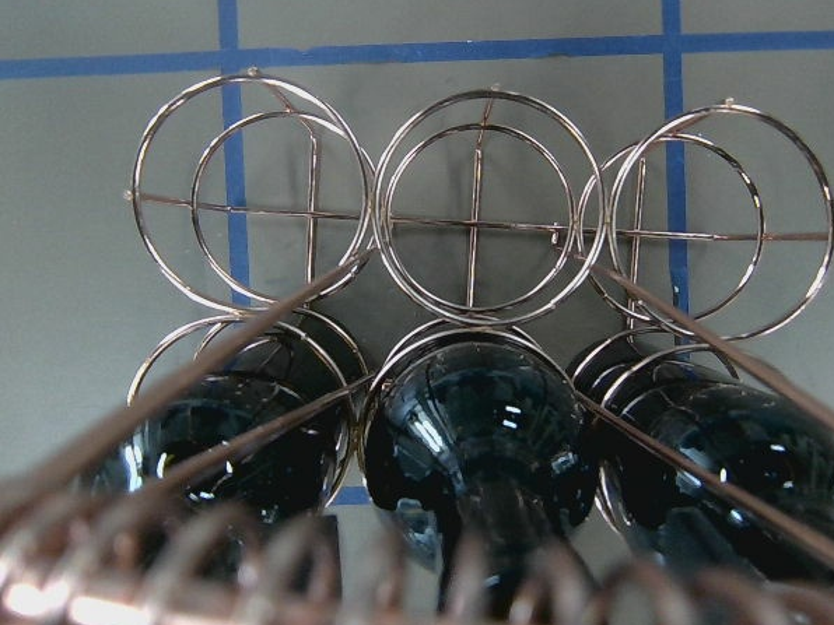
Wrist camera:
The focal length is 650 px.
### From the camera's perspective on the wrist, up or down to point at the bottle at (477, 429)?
up

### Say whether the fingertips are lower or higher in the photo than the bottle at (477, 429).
lower

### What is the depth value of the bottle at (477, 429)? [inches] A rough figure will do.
7 inches

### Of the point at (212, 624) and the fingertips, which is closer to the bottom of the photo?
the point at (212, 624)

